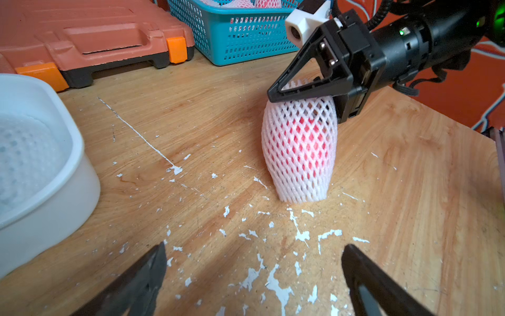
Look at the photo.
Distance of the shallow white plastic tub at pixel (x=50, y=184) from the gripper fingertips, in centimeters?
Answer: 13.4 centimeters
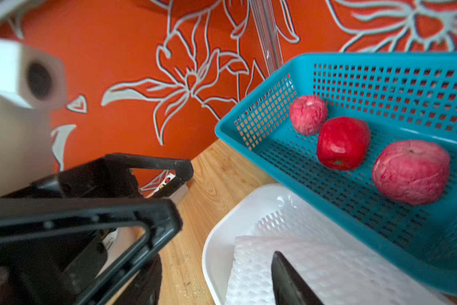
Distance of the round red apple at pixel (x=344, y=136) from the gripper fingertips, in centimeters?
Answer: 26.6 centimeters
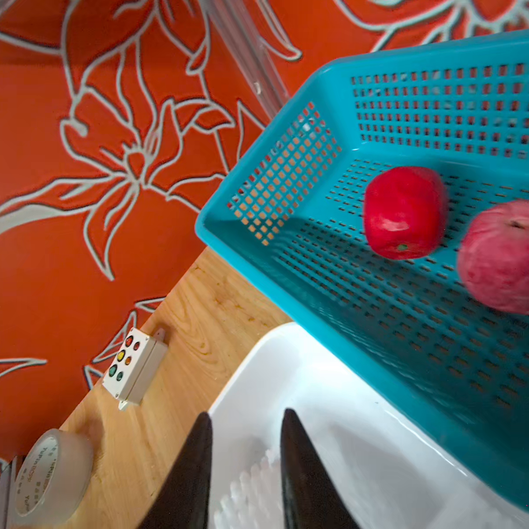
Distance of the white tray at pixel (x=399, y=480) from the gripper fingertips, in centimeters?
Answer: 18.7 centimeters
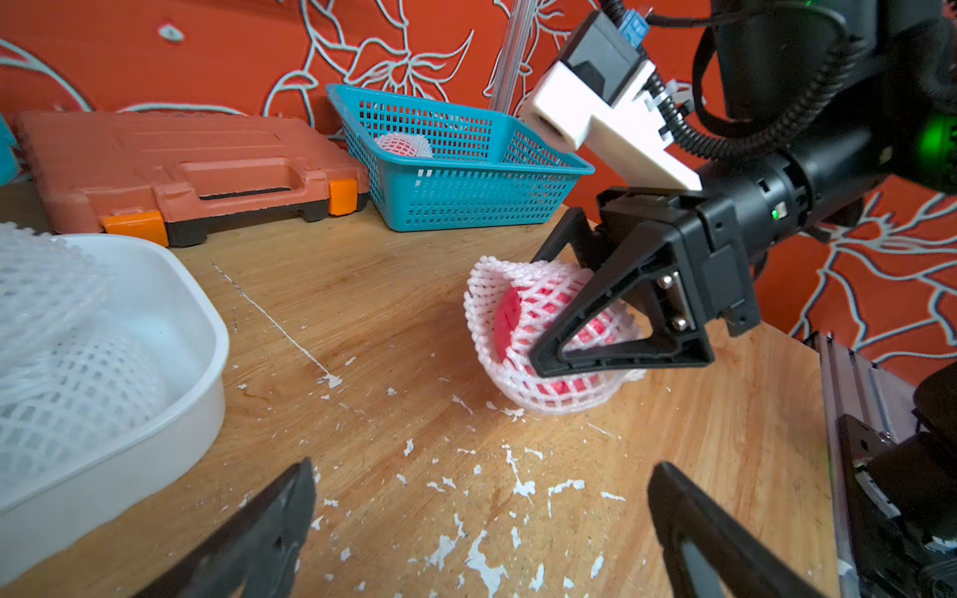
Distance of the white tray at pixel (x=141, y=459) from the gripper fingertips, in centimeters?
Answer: 16.5 centimeters
